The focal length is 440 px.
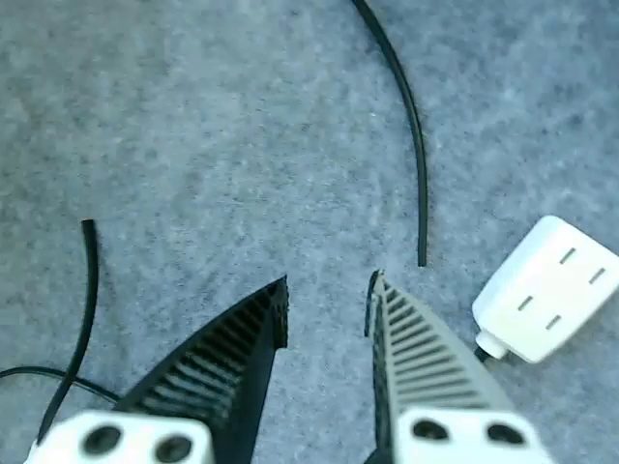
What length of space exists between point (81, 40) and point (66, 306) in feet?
0.431

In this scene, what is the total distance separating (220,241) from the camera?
0.197 metres

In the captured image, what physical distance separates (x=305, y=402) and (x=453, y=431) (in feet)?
0.488

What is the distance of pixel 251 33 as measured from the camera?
168 mm

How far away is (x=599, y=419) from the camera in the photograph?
18.0cm

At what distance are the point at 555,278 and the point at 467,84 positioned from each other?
0.245 feet

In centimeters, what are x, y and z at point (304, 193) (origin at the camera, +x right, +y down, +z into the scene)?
(-0.2, -1.6, 18.2)

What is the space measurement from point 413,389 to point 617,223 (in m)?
0.122

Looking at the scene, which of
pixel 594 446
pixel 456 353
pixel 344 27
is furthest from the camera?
pixel 594 446

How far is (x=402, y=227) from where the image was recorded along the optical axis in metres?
0.177

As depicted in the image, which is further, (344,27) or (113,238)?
(113,238)

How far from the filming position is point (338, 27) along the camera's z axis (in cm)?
16.0

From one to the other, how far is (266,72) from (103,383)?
18.5 centimetres

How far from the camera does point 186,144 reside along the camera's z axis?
0.614ft

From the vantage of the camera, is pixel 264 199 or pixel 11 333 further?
pixel 11 333

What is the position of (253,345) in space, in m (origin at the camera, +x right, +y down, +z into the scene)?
(-0.013, 0.027, 0.103)

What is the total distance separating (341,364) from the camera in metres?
0.201

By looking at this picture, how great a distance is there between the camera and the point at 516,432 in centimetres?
7.3

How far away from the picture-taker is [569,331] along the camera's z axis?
156 millimetres

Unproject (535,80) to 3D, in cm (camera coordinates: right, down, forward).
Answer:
(7.8, -5.2, 15.1)

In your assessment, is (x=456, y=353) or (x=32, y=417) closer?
(x=456, y=353)

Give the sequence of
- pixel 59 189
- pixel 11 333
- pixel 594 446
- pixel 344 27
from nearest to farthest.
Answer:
pixel 344 27 → pixel 594 446 → pixel 59 189 → pixel 11 333
